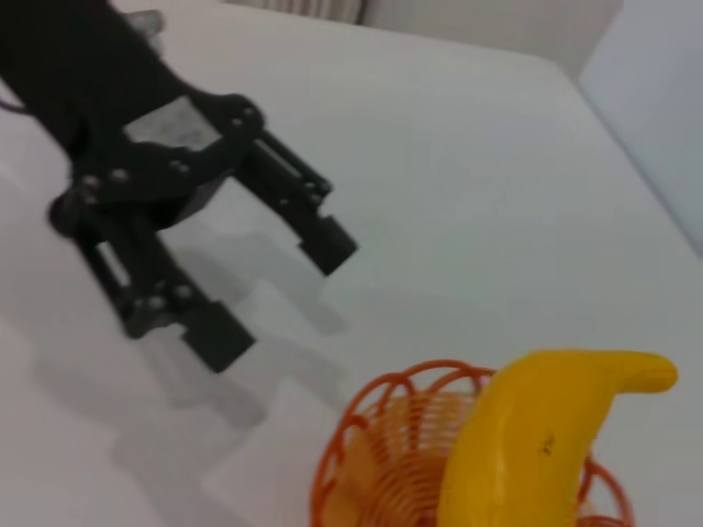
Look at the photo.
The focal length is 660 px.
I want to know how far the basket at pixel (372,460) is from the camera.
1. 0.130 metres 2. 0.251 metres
2. 0.251 metres
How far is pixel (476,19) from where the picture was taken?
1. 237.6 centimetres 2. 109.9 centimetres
2. 109.9 centimetres
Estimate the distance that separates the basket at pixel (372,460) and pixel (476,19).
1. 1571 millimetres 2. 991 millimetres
2. 991 millimetres
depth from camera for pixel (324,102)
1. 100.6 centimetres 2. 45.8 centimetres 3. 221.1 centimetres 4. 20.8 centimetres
2. 45.8 centimetres
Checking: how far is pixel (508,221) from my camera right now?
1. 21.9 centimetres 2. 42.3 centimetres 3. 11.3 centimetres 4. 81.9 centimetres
2. 42.3 centimetres
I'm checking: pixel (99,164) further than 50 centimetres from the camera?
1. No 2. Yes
1. No
